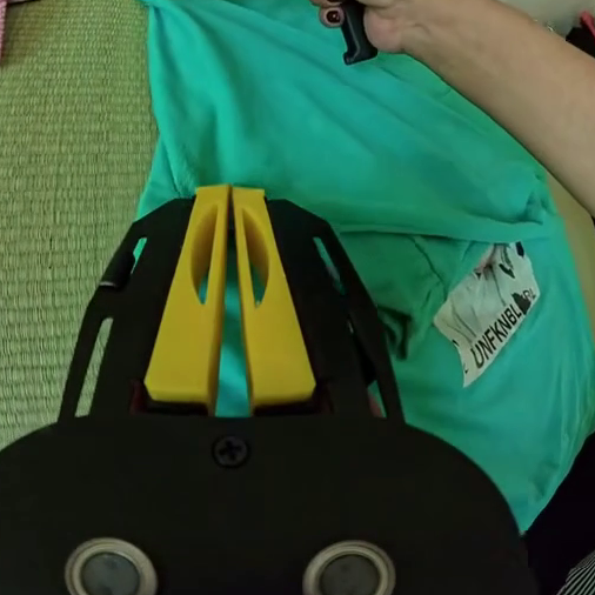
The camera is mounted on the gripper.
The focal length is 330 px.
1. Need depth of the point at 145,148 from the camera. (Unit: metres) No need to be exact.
That's 0.19 metres.
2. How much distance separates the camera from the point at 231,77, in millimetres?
Roughly 208 millimetres.
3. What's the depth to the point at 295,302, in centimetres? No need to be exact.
The depth is 9 centimetres.
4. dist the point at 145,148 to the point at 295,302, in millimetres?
I get 174 millimetres.
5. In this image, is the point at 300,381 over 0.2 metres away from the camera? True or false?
false
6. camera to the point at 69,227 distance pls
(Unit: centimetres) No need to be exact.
It's roughly 16 centimetres from the lens.
